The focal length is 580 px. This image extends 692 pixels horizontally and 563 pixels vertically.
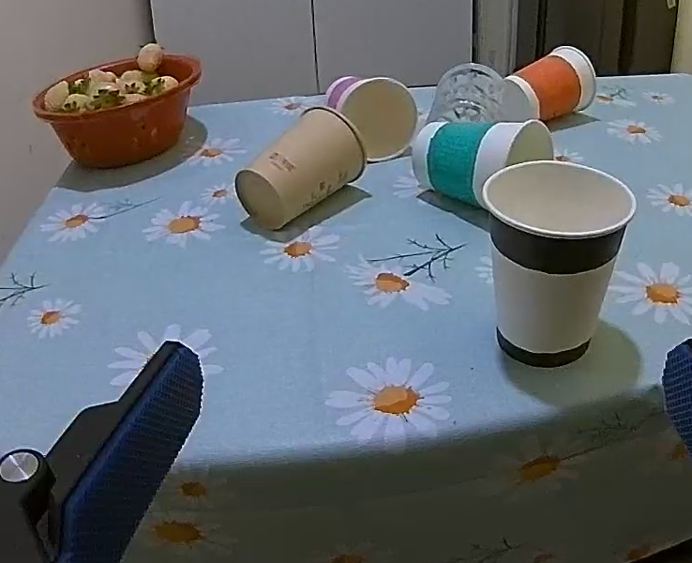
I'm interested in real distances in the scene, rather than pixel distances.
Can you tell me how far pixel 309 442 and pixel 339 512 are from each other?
5.0cm

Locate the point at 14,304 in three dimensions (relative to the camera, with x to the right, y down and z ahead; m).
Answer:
(-0.240, 0.026, 0.370)

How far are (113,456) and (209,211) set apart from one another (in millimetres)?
396

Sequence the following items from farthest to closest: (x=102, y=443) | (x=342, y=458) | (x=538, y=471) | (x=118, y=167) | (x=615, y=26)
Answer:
(x=615, y=26) → (x=118, y=167) → (x=538, y=471) → (x=342, y=458) → (x=102, y=443)

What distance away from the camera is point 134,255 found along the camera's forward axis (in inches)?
16.31

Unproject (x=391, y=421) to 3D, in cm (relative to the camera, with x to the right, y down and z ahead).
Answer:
(2.1, 6.9, 27.8)

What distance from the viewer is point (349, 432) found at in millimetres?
276

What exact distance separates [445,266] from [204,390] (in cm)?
17.5

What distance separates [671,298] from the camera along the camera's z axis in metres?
0.325

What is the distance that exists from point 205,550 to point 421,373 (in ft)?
0.529

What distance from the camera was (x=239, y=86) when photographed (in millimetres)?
1740

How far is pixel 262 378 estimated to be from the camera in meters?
0.310

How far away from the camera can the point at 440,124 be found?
0.439 meters

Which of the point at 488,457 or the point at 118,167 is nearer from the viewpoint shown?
the point at 488,457

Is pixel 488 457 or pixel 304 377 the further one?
pixel 304 377

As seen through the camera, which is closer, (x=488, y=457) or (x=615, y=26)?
(x=488, y=457)

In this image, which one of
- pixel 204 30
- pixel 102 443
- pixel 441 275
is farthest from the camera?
pixel 204 30

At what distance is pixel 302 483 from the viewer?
0.274m

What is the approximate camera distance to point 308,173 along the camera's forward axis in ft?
1.363

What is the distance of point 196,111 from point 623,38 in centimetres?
109.6

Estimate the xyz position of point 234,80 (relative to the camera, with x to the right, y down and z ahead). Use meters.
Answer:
(-0.363, -0.617, 1.727)

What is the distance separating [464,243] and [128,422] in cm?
33.4

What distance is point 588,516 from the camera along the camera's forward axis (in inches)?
13.31
